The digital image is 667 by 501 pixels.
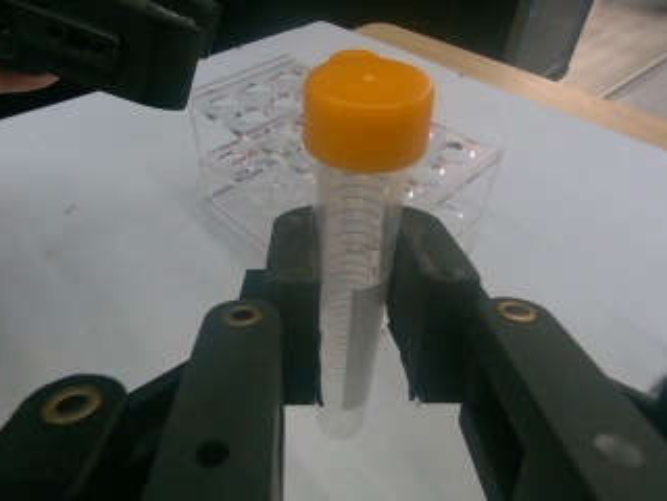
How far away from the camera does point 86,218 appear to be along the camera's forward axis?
28.5 centimetres

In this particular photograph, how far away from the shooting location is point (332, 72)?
0.066 meters

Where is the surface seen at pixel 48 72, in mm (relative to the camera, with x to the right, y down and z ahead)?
(-72, -45, 112)

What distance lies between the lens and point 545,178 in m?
0.327

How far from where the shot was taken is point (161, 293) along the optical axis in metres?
0.244

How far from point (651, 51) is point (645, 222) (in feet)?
8.778

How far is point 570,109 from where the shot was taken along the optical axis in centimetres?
44.4

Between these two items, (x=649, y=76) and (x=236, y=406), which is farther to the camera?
(x=649, y=76)

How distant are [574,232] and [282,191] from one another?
0.185 metres

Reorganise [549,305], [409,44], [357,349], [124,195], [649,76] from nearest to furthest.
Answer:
[357,349] → [549,305] → [124,195] → [409,44] → [649,76]

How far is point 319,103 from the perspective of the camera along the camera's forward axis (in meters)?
0.063

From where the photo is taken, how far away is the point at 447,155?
0.218m

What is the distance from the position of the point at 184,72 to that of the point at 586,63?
2.570 m

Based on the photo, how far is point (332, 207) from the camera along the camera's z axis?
0.076 metres

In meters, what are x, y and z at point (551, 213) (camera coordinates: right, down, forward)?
(0.142, -0.024, 0.299)

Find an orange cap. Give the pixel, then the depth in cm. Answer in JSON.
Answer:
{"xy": [367, 120], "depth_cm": 6.1}

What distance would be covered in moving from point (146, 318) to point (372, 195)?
195 mm

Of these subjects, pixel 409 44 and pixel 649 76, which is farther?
pixel 649 76
